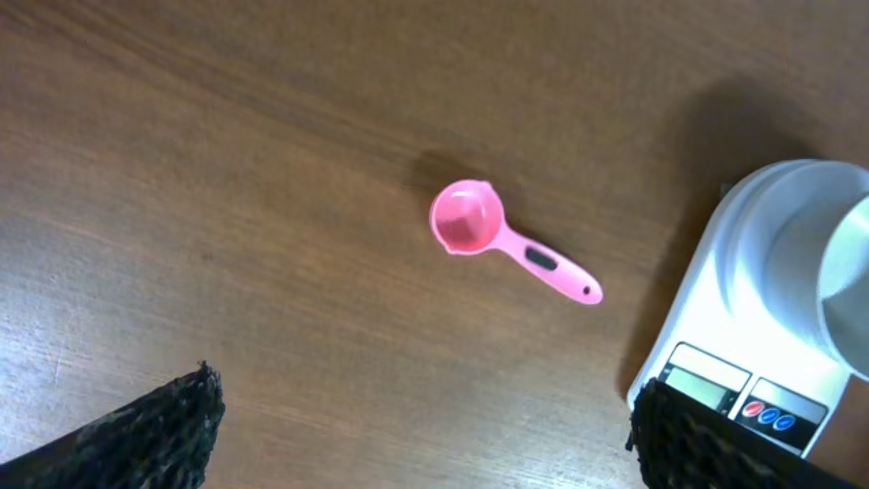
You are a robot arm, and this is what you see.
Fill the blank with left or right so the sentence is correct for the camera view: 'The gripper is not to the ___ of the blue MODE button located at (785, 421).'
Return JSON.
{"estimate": "right"}
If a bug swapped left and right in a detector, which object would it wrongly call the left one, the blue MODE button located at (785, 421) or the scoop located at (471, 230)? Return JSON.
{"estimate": "the blue MODE button"}
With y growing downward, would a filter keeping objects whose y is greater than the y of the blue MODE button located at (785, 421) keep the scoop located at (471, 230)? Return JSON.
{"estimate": "no"}
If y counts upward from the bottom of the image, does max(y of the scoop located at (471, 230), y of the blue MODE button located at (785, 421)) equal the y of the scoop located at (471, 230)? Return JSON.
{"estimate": "yes"}
